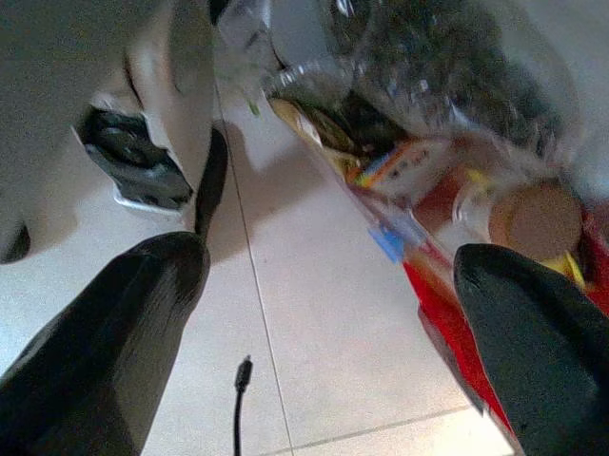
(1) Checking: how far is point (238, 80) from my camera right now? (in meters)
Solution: 0.528 m
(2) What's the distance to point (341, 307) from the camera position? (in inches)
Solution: 23.2 in
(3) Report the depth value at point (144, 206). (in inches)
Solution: 15.0 in
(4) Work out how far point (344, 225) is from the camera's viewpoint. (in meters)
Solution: 0.575 m
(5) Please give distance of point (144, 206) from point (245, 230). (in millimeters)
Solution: 192 mm
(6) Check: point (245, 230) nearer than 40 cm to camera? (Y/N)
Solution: N
